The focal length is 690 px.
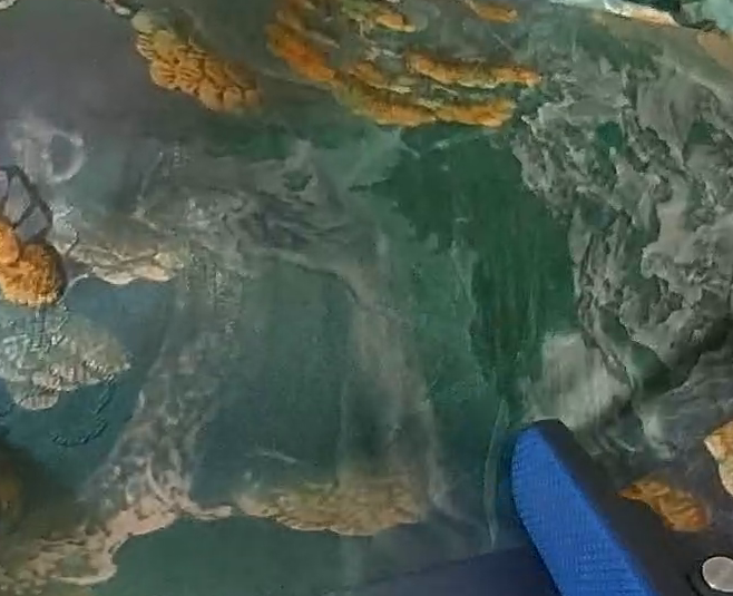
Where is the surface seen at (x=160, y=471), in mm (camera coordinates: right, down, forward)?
(-29, 25, 93)

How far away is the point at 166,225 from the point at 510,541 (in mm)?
75

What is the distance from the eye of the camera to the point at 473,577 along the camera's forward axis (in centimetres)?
9.8

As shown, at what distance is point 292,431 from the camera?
0.329ft

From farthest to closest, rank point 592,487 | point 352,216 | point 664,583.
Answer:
point 352,216, point 592,487, point 664,583

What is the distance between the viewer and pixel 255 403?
3.92 inches

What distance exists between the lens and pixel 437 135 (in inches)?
5.02

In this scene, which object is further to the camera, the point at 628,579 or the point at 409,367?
the point at 409,367

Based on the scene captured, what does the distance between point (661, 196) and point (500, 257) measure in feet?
0.153

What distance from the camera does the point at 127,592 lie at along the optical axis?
85 mm

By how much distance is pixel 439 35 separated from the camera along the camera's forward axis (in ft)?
0.464

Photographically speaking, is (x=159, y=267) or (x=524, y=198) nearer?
(x=159, y=267)

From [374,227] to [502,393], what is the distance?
0.117ft

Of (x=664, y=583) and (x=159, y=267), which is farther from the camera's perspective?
(x=159, y=267)

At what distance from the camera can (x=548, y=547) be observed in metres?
0.098

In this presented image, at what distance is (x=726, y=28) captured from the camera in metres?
0.247

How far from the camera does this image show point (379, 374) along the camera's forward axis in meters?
0.107

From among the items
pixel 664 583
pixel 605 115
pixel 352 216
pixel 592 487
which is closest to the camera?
pixel 664 583

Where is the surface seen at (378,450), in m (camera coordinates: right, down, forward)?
(0.002, 0.023, 0.104)

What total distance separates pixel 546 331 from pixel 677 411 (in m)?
0.032

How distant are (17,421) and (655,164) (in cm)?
13.6

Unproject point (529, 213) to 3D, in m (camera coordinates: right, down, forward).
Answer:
(0.031, -0.015, 0.127)

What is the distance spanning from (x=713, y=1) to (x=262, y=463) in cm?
27.8
